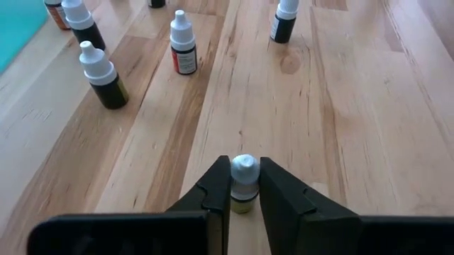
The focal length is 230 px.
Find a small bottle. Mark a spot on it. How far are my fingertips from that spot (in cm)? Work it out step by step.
Where the fingertips would meet: at (250, 170), depth ≈ 11.0 cm
Small bottle: at (101, 74), depth ≈ 14.2 cm
Ahead = object depth − fingertip depth = 14.2 − 11.0 = 3.2 cm
Right of the fingertips ≈ -8.9 cm
Down from the fingertips ≈ -5.4 cm
Distance = √(ahead² + right² + down²) = √(3.2² + (-8.9)² + (-5.4)²) = 10.9 cm
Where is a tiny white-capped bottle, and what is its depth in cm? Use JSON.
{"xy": [245, 163], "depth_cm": 9.7}
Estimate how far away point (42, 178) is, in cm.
13.8
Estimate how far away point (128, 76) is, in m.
0.186
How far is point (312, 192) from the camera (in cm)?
7.1
